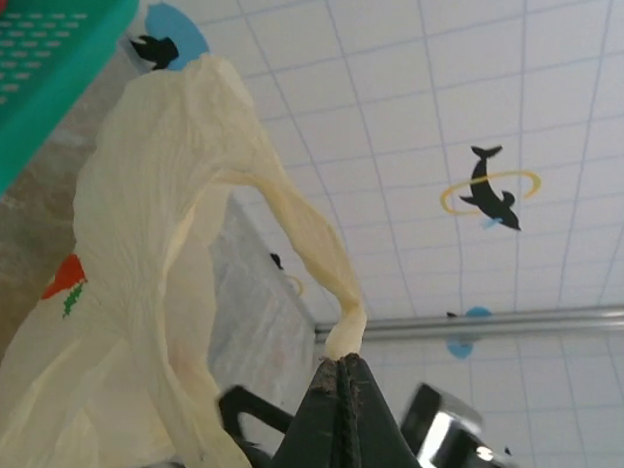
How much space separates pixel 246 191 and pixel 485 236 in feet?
1.174

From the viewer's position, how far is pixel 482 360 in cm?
82.9

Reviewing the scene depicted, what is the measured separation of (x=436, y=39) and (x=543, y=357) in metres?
0.617

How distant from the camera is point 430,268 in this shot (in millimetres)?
753

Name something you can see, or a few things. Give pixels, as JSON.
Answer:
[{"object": "bag", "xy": [137, 294]}]

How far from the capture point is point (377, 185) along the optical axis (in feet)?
2.014

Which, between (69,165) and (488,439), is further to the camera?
(488,439)

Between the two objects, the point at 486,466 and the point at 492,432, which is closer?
the point at 486,466

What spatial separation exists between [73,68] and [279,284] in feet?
1.768

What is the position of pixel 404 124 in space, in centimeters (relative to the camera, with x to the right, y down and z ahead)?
(10.8, -12.8, 52.9)

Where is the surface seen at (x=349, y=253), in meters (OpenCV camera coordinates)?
(0.061, 0.031, 0.744)

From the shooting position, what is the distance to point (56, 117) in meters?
0.229

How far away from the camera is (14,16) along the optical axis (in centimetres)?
27.6

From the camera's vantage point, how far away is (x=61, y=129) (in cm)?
36.1

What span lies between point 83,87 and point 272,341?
505mm

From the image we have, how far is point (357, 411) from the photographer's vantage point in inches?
2.77

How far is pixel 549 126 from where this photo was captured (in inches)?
19.99

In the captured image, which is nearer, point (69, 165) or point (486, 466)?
point (486, 466)
